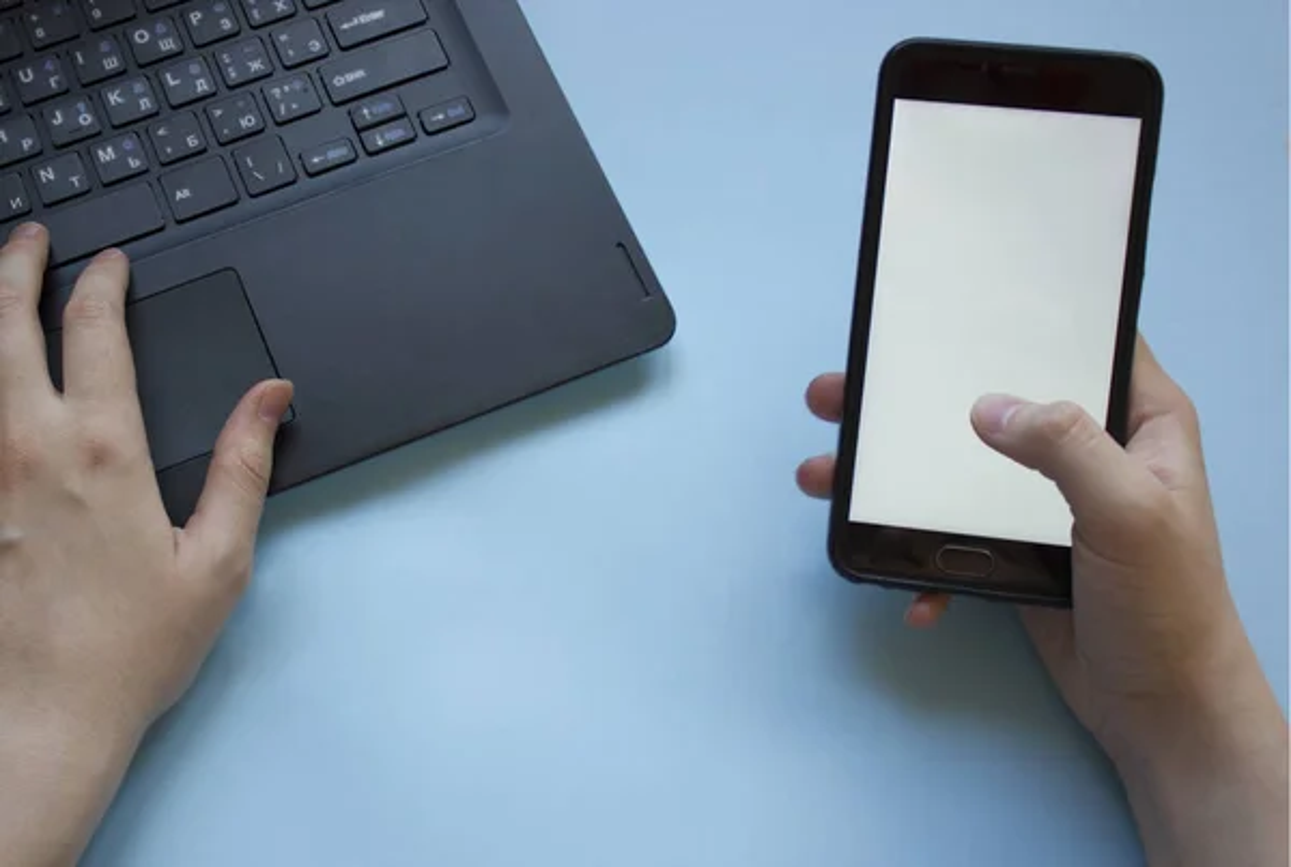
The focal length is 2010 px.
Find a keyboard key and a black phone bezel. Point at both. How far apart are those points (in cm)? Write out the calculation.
Keyboard key: at (384, 65), depth ≈ 61.3 cm
Black phone bezel: at (1001, 91), depth ≈ 56.6 cm
Offset in the image plane ≈ 18.1 cm
Depth offset = 61.3 - 56.6 = 4.7 cm
Straight-line distance = sqrt(offset in the image plane^2 + depth offset^2) = sqrt(18.1^2 + 4.7^2) = 18.7 cm
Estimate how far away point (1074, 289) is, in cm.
57.0
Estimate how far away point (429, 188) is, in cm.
60.8
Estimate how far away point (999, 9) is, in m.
0.661
